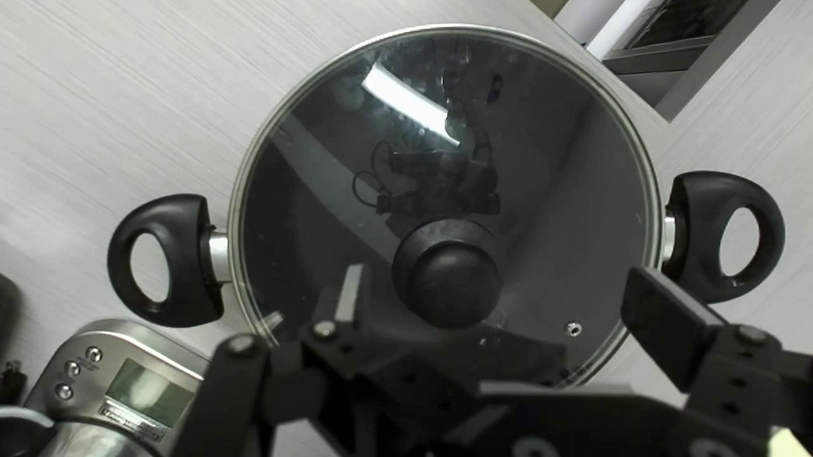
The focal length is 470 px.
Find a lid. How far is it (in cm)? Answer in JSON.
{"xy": [447, 169], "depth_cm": 25.9}
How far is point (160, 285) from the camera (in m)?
0.395
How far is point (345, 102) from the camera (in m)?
0.249
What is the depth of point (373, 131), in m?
0.254
